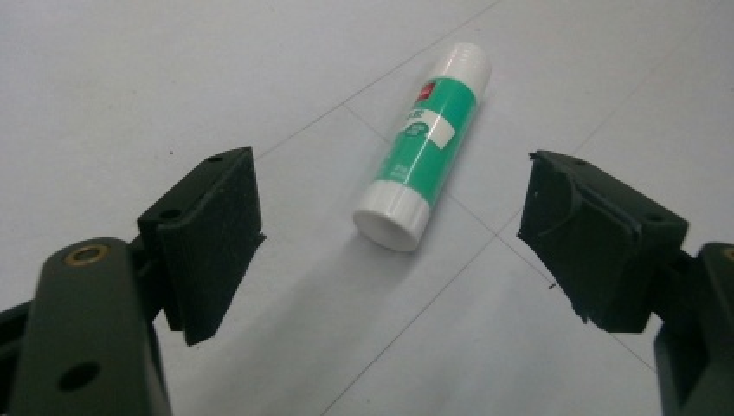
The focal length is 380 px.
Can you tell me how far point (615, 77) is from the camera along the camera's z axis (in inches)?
7.64

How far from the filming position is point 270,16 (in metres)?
0.209

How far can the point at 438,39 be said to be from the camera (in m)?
0.204

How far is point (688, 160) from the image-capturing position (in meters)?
0.171

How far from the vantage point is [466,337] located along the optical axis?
12.9cm

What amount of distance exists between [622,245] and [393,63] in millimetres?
152

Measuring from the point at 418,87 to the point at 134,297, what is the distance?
159 millimetres

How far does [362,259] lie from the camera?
0.464 feet

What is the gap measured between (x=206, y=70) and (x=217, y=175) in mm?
125

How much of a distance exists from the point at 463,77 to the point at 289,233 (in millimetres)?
95

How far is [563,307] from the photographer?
136 mm

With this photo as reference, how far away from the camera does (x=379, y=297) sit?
0.135 m

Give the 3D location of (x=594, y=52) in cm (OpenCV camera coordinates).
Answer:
(12.5, -8.4, 20.2)

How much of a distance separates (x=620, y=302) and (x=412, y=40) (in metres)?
0.171

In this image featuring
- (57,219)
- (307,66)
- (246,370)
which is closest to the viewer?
(246,370)

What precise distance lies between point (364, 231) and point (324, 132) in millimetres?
56

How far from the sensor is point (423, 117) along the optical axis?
0.475 ft

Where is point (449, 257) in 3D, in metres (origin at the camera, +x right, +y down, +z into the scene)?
(0.032, 0.019, 0.144)

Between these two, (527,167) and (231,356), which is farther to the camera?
(527,167)

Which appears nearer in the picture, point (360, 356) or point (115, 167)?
point (360, 356)

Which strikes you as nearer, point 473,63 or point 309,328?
point 309,328

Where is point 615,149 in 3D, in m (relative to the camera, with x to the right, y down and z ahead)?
(0.116, -0.027, 0.172)

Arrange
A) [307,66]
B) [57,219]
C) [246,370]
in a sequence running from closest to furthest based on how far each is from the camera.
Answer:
[246,370] → [57,219] → [307,66]
